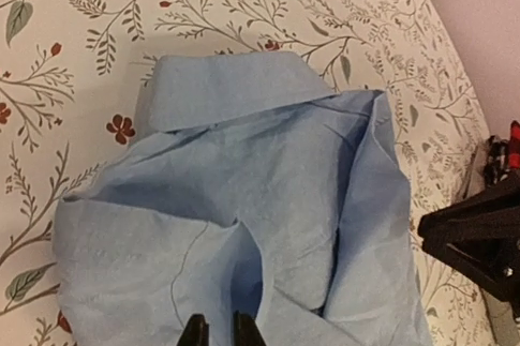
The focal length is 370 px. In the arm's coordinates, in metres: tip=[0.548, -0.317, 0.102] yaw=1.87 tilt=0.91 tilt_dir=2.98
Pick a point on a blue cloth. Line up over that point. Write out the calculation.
Blue cloth: pixel (148, 227)
Going straight down, the gripper lands at: (137, 301)
Error right in the image ≈ -0.004 m
Error up in the image ≈ 0.034 m
Image right, in the arm's axes = (cos(yaw), sin(yaw)) = (cos(1.87), sin(1.87)) = (-0.295, 0.956)
Image up, in the arm's axes = (-sin(yaw), cos(yaw)) = (-0.956, -0.295)
Move = error right × image right + error up × image up = -0.004 × (-0.295, 0.956) + 0.034 × (-0.956, -0.295) = (-0.031, -0.014) m
Goal = tip + move = (0.548, -0.317) + (-0.031, -0.014) = (0.517, -0.331) m
Length of the move = √((-0.031)² + (-0.014)²) = 0.034 m
Already lined up (within 0.02 m)? 0.034 ≥ 0.02, so no
